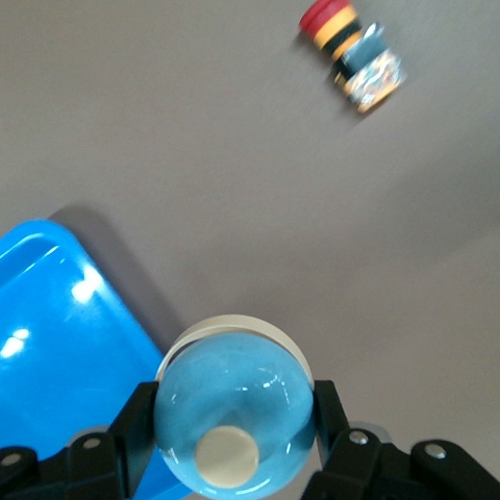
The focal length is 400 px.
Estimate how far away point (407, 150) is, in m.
0.30
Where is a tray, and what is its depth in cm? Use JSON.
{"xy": [20, 334], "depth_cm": 36.0}
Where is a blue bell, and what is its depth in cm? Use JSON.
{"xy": [233, 414], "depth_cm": 12.5}
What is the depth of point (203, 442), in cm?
12.0
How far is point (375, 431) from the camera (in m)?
0.35
